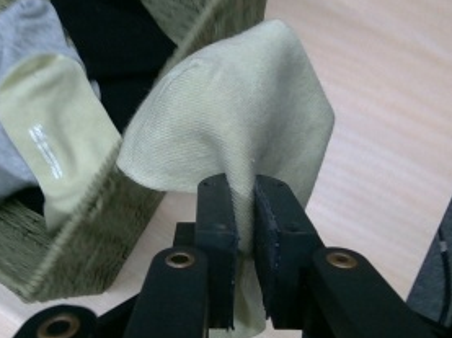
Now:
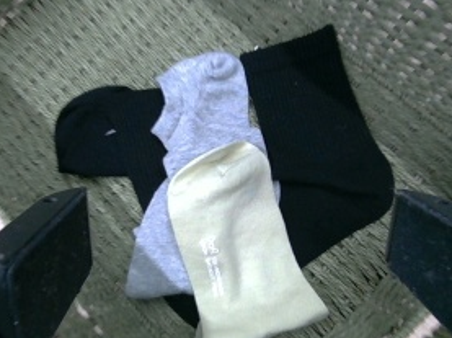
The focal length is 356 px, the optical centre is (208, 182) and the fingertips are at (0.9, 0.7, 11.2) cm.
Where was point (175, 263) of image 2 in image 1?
[17, 162]
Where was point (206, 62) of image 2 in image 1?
[17, 5]
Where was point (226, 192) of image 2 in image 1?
[42, 88]
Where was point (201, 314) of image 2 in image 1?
[45, 194]
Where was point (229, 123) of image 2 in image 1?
[48, 49]
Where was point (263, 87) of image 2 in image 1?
[72, 17]
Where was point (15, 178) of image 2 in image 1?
out of view
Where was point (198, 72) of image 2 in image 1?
[11, 13]
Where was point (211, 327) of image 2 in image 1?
[53, 198]
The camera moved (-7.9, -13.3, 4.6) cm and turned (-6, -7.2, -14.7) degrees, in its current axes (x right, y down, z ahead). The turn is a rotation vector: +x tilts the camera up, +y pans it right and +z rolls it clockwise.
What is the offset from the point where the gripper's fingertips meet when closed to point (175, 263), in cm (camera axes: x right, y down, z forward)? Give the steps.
Same point in image 1: (17, 162)
Lens distortion: small
With the camera's turn undone = (17, 162) rotated by (6, 7.2, 14.7) degrees = (83, 86)
Shift in y = 86 − 263 = -177 px
Pixels from centre = 86 − 182 = -96 px
Depth = (focal length × move down − pixels from centre × move ahead) ÷ shift = (356 × (-13.3) − (-96) × 4.6) ÷ (-177) = (-4734.8 − (-441.6)) ÷ (-177) = -4293.2 ÷ (-177) = 24.3 cm
Right of the camera = (x − centre x) × depth ÷ focal length = (175 − 208) × 24.3 ÷ 356 = -2.3 cm
Down from the camera = (y − centre y) × depth ÷ focal length = (263 − 182) × 24.3 ÷ 356 = 5.5 cm
Offset = (right, down, depth) − fingertips = (-2.3, 5.5, 24.3) − (0.9, 0.7, 11.2) = (-3.2, 4.8, 13.1) cm
Would the fingertips close on that exact spot? no
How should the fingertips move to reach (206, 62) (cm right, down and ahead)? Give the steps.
Same point in image 1: (17, 5)
Lens distortion: small
With the camera's turn undone = (17, 5) rotated by (6, 7.2, 14.7) degrees = (116, -72)
Shift in y = -72 − 62 = -134 px
Pixels from centre = -72 − 182 = -254 px
Depth = (focal length × move down − pixels from centre × move ahead) ÷ shift = (356 × (-13.3) − (-254) × 4.6) ÷ (-134) = (-4734.8 − (-1168.4)) ÷ (-134) = -3566.4 ÷ (-134) = 26.6 cm
Right of the camera = (x − centre x) × depth ÷ focal length = (206 − 208) × 26.6 ÷ 356 = -0.1 cm
Down from the camera = (y − centre y) × depth ÷ focal length = (62 − 182) × 26.6 ÷ 356 = -9.0 cm
Offset = (right, down, depth) − fingertips = (-0.1, -9.0, 26.6) − (0.9, 0.7, 11.2) = (-1.0, -9.7, 15.4) cm
Would the fingertips close on that exact spot? no
